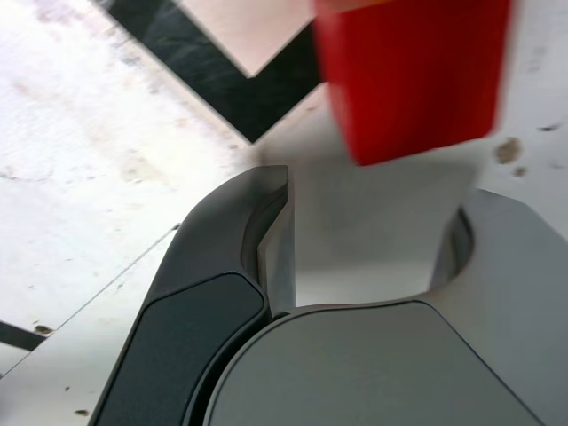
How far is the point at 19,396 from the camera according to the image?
0.786 ft

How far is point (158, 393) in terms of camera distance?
0.06 metres

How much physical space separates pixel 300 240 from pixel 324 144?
5.2 cm

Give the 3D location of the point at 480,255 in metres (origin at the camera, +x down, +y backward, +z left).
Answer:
(0.009, -0.073, -0.043)

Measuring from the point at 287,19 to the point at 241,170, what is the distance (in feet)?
0.19

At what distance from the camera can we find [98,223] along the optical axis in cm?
15.4

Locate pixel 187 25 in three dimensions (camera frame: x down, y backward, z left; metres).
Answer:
(-0.060, -0.109, 0.030)

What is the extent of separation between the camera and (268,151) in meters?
0.14

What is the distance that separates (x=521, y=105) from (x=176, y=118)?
13.3 centimetres

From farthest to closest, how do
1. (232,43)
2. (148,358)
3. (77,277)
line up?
(77,277), (232,43), (148,358)

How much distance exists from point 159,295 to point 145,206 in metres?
0.09

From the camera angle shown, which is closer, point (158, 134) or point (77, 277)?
point (158, 134)

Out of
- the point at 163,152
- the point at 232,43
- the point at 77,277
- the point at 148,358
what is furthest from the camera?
the point at 77,277

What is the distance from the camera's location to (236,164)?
141 mm

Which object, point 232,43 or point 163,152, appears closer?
point 232,43

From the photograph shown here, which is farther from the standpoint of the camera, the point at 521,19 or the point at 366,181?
the point at 366,181

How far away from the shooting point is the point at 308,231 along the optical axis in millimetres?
168

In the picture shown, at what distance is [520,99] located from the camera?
133 millimetres

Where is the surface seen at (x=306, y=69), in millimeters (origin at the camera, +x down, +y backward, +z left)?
(-50, -121, -9)

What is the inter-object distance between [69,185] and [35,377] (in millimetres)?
166

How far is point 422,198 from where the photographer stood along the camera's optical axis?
16.1 cm

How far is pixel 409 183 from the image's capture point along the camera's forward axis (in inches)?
6.09
